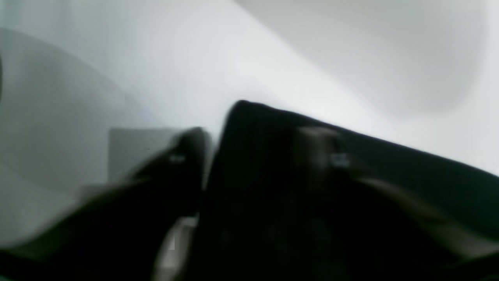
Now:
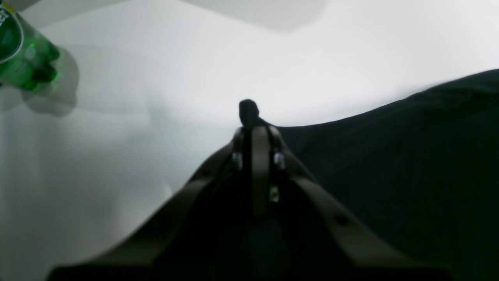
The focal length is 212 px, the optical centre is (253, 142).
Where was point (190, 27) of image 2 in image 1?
[217, 49]
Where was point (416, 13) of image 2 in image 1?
out of view
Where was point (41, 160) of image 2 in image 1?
out of view
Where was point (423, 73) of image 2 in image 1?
out of view
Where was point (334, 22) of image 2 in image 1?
[489, 132]
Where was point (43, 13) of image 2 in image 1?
out of view
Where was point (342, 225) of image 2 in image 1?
on the gripper
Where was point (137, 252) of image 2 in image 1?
on the gripper
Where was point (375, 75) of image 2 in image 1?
out of view
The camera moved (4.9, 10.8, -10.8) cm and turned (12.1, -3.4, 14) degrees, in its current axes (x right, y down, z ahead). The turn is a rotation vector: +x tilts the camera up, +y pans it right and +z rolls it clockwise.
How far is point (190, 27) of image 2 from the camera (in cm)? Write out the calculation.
Match in image 1: (217, 49)
Lens distortion: small
Corrected for the turn = (217, 49) rotated by (-12.1, 3.4, -14) degrees = (217, 108)
Disparity in y = 108 − 27 = 81 px
Pixels from centre = 108 − 142 = -34 px
Depth = (focal length × move down − pixels from centre × move ahead) ÷ disparity = (212 × 10.8 − (-34) × (-10.8)) ÷ 81 = (2289.6 − 367.2) ÷ 81 = 1922.4 ÷ 81 = 23.7 cm
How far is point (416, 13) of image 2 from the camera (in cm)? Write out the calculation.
Match in image 1: out of view, so can't triangulate
Depth ≈ 20.5 cm
